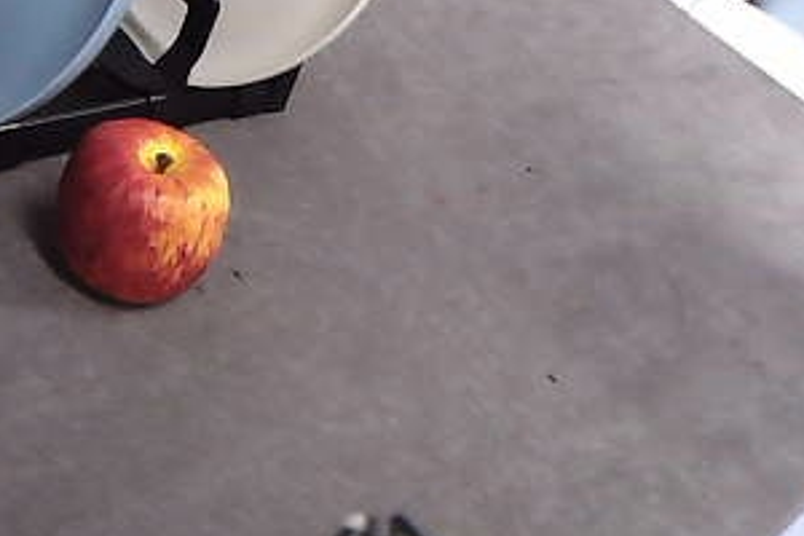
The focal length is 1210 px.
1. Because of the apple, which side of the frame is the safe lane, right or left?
Right
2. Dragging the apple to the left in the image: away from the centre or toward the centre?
Away from the centre
